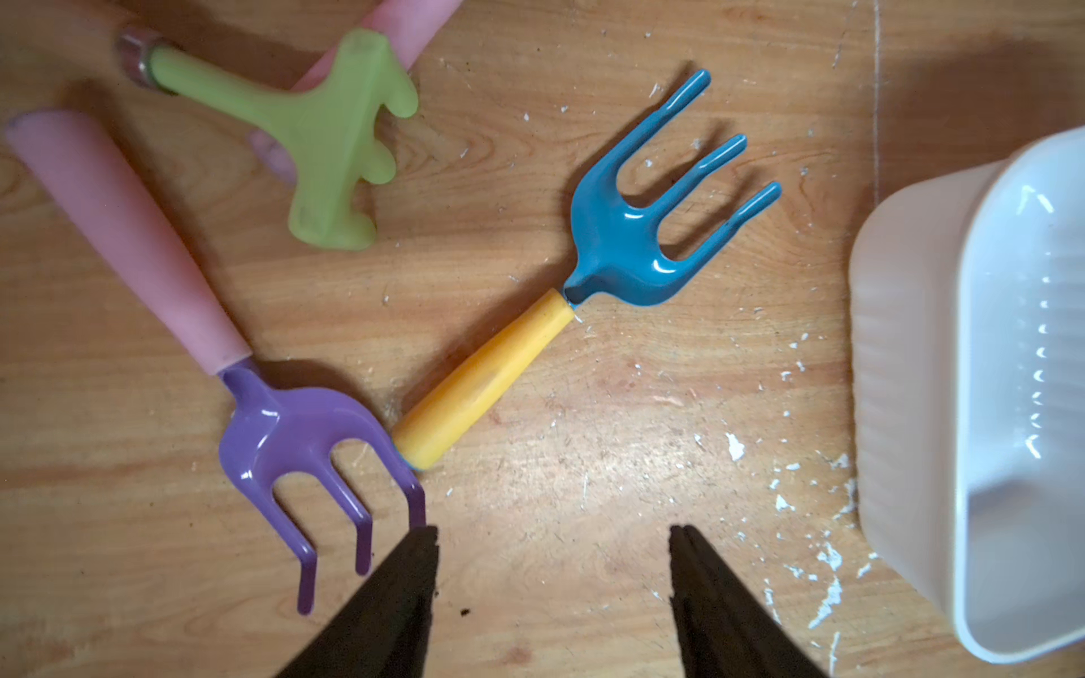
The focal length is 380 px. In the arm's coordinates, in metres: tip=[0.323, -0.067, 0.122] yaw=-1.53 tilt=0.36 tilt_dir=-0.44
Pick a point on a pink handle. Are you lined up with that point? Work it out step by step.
Pink handle: at (107, 194)
Going straight down, the gripper lands at: (512, 398)
Gap right in the picture: about -0.152 m
Gap up in the picture: about 0.089 m
Picture right, in the arm's axes = (cos(yaw), sin(yaw)) = (cos(-1.53), sin(-1.53)) = (0.041, -0.999)
Picture up, in the arm's axes = (-sin(yaw), cos(yaw)) = (0.999, 0.041)
Move = gap right * picture right + gap up * picture up = -0.152 * (0.041, -0.999) + 0.089 * (0.999, 0.041) = (0.083, 0.155) m
Target = tip + move = (0.323, -0.067) + (0.083, 0.155) = (0.406, 0.088) m
Length of the move = sqrt(0.083^2 + 0.155^2) = 0.176 m
Lined up (within 0.02 m)? 0.176 >= 0.02, so no
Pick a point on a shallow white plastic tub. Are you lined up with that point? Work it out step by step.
Shallow white plastic tub: at (970, 248)
Going straight down, the gripper lands at: (512, 398)
Gap right in the picture: about 0.180 m
Gap up in the picture: about 0.071 m
Picture right, in the arm's axes = (cos(yaw), sin(yaw)) = (cos(-1.53), sin(-1.53)) = (0.041, -0.999)
Picture up, in the arm's axes = (-sin(yaw), cos(yaw)) = (0.999, 0.041)
Move = gap right * picture right + gap up * picture up = 0.180 * (0.041, -0.999) + 0.071 * (0.999, 0.041) = (0.078, -0.177) m
Target = tip + move = (0.323, -0.067) + (0.078, -0.177) = (0.401, -0.244) m
Length of the move = sqrt(0.078^2 + (-0.177)^2) = 0.193 m
Lined up (within 0.02 m)? 0.193 >= 0.02, so no
